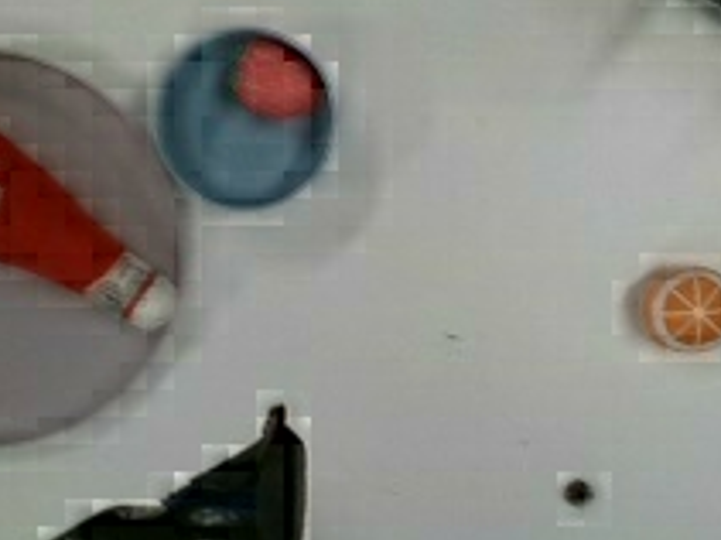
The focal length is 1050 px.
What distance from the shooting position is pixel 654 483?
0.681 m

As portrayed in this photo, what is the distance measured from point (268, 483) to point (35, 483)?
0.574 m

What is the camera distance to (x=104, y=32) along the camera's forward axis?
664mm

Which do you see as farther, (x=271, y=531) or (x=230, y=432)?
(x=230, y=432)

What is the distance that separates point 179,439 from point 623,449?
0.932 ft

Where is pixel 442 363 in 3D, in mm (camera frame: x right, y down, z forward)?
(53, 60, 678)

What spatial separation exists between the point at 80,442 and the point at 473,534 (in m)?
0.255

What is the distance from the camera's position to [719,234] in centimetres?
69.3

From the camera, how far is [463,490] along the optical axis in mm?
673

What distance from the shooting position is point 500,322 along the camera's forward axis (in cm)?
68.0

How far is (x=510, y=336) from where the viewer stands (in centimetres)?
68.0

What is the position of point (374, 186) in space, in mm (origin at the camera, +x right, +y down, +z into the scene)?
(9, -54, 682)

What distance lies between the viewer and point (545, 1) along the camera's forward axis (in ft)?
2.284

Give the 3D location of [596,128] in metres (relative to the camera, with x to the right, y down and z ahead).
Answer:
(0.154, -0.093, 0.693)

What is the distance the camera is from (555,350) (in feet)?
2.240

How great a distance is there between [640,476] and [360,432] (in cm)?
18.2

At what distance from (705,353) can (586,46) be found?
0.703 ft

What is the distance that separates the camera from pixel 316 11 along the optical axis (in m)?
0.682

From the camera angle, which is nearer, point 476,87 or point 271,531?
point 271,531

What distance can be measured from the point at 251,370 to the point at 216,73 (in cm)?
18.8
